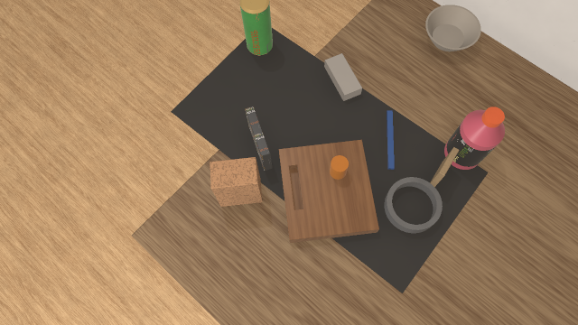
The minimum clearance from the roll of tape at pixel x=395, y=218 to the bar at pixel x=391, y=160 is 28 millimetres.
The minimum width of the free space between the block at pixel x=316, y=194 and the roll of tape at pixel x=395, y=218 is 21 millimetres.
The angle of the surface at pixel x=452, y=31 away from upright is 89 deg.
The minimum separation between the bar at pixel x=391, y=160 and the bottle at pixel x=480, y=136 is 94 millimetres.
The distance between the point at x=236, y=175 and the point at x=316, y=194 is 152 millimetres.
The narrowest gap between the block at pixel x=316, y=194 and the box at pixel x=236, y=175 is 39 millimetres.
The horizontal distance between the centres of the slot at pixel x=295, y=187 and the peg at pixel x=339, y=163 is 79 millimetres.
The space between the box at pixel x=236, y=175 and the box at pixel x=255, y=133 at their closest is 15 millimetres.
